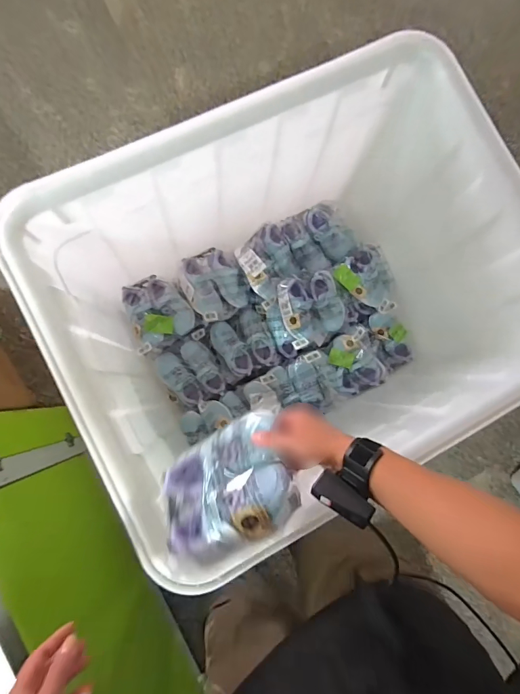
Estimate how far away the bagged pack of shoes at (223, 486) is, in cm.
51.6
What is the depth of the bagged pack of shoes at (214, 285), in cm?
112.1
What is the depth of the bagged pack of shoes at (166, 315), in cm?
111.0
